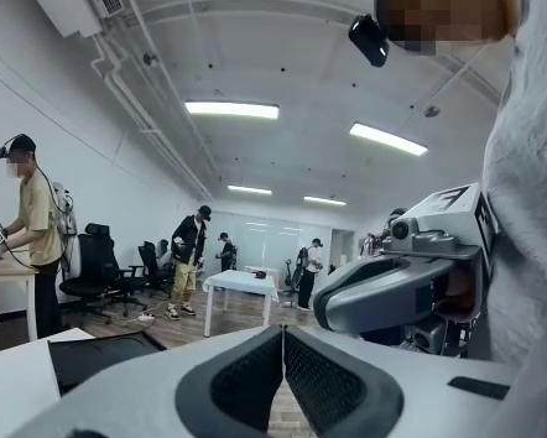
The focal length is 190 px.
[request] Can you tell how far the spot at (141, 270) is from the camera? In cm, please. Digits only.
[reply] 318
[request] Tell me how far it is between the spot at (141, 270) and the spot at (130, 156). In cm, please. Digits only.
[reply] 211
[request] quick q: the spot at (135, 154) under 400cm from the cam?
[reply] Yes
